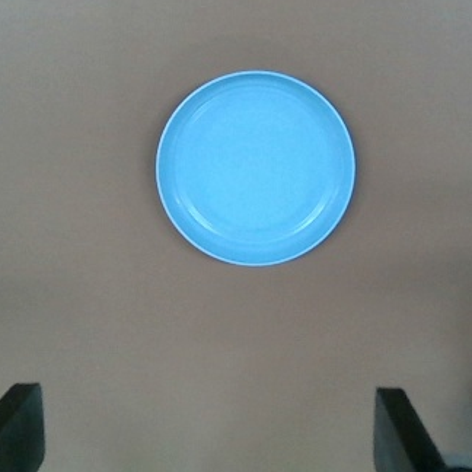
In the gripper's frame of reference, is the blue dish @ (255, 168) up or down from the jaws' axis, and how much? Shift 3.9 cm up.
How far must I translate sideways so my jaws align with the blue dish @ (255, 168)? From here, 1.9 cm to the right.
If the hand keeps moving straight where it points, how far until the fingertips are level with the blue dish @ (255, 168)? Something like 42.5 cm.
